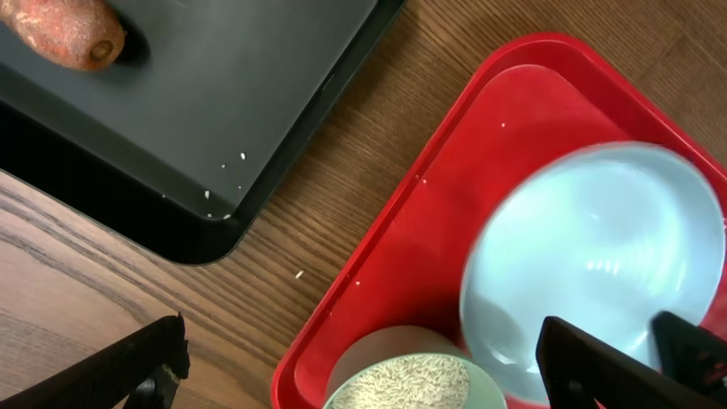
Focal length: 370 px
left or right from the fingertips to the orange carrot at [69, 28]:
left
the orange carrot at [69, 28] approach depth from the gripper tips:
97 mm
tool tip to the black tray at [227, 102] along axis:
130 mm
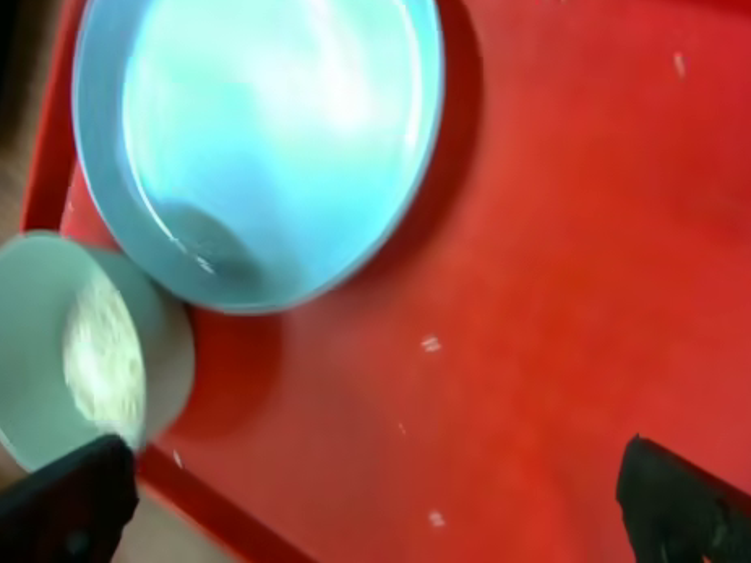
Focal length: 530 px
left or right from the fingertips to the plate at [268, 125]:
left
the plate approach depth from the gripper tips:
170 mm
